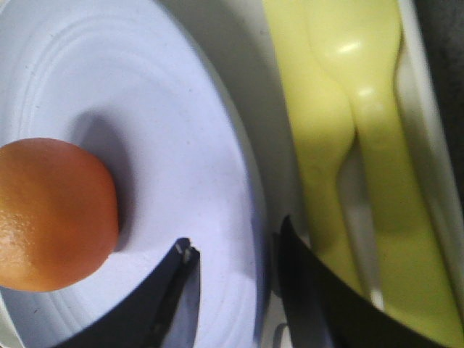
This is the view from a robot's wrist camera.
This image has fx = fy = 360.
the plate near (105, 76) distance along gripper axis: 8.4 centimetres
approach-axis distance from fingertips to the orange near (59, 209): 3.3 centimetres
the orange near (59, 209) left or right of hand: left
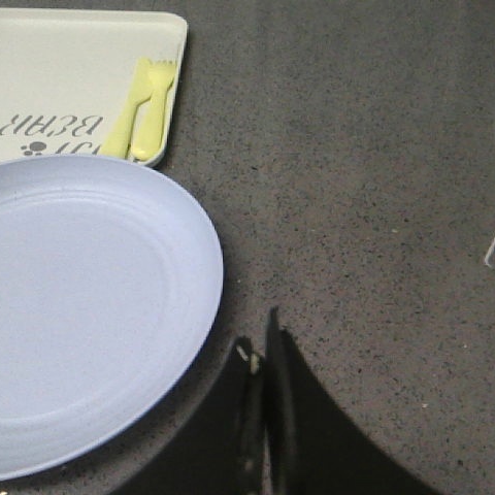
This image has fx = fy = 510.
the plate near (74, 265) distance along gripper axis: 21.6 centimetres
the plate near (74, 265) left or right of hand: left
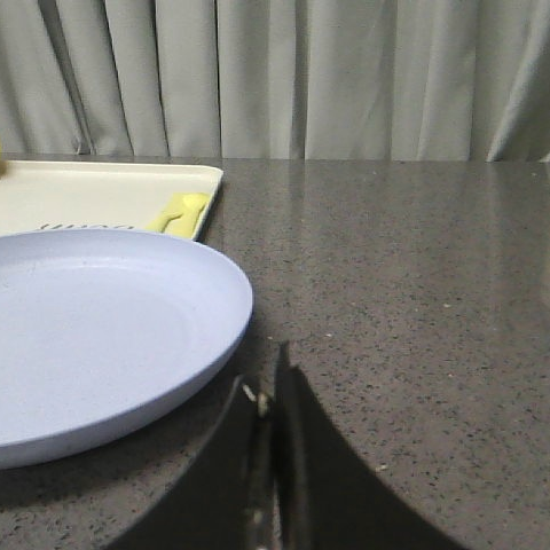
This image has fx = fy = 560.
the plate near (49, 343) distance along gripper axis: 18.3 centimetres
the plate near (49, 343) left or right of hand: left
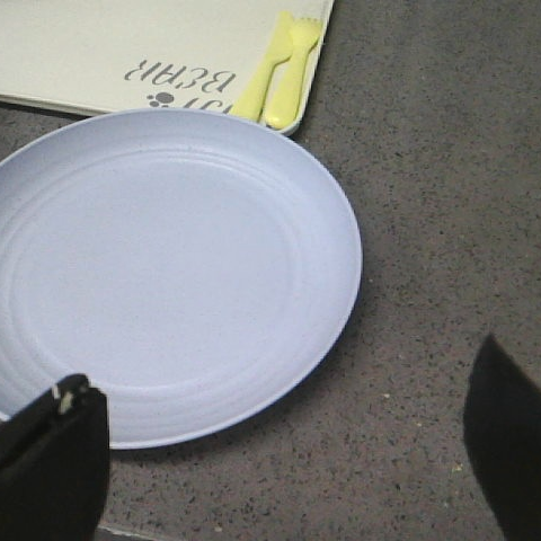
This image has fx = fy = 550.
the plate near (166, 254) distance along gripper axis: 21.4 centimetres
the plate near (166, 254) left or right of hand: left
